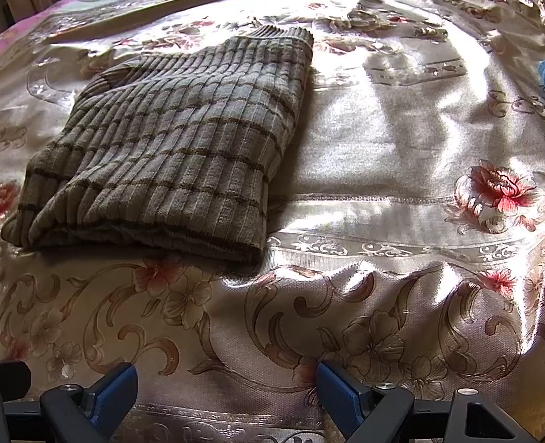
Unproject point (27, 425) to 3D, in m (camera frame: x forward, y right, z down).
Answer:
(0.064, -0.055, 0.045)

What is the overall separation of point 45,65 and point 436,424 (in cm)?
65.9

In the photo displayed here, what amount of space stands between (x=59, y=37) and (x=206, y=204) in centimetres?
63.4

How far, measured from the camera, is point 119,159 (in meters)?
0.227

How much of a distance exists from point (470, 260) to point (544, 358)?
0.254ft

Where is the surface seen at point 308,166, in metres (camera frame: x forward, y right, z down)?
(0.264, 0.025, -0.039)

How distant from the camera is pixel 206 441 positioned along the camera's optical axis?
5.26 inches

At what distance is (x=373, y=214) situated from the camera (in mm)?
232

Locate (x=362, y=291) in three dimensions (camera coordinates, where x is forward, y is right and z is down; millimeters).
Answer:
(171, 42, 32)

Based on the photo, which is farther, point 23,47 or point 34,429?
point 23,47

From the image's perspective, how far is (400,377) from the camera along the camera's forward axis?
0.503ft

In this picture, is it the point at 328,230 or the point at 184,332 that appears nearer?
the point at 184,332

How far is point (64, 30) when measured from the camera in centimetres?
73.2

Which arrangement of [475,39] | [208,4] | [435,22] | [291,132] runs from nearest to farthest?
[291,132] < [475,39] < [435,22] < [208,4]

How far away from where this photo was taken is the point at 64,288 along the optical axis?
20.4 centimetres

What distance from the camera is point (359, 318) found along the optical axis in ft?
0.543

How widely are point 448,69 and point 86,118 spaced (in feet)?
1.156

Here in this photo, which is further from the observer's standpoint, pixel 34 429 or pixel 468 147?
pixel 468 147

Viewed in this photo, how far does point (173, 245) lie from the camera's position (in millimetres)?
201

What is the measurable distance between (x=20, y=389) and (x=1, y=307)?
10.7cm

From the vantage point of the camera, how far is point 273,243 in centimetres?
20.4

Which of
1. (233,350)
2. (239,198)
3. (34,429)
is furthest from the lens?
(239,198)

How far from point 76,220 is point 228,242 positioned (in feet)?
0.310
